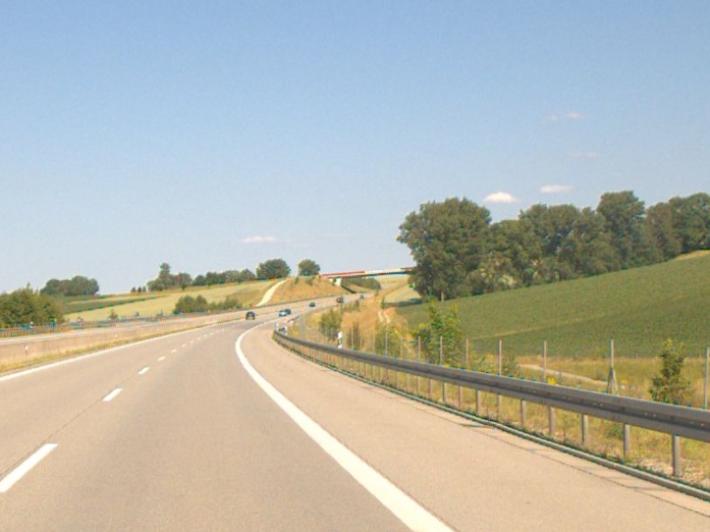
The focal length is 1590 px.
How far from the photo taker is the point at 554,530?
40.6 feet

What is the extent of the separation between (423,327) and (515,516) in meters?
63.0

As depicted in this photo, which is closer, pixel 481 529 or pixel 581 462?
pixel 481 529

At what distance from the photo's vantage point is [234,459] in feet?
59.9

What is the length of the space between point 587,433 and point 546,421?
2.88 metres

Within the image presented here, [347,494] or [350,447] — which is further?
[350,447]

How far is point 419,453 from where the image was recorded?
19.6 m

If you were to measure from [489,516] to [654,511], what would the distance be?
5.00ft

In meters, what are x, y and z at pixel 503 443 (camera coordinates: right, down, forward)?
(1.99, 2.29, 21.53)

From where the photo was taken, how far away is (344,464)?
17996 mm

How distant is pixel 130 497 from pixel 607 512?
4.18 metres

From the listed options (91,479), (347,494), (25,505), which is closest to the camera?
(25,505)

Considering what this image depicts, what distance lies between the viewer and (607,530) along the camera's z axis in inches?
488

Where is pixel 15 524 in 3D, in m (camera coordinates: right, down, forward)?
(-2.59, 1.88, 11.89)

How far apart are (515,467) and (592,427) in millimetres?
6574

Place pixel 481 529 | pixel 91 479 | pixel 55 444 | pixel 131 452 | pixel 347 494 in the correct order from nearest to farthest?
pixel 481 529 < pixel 347 494 < pixel 91 479 < pixel 131 452 < pixel 55 444

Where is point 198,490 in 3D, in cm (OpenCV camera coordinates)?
(-147, 202, 1485)

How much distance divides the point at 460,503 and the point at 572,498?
48.4 inches

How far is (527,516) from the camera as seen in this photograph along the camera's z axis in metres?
13.2

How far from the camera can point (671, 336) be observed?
40.9m

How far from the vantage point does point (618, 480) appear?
16594mm

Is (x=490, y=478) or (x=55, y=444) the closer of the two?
(x=490, y=478)

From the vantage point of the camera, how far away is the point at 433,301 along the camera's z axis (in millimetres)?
74679
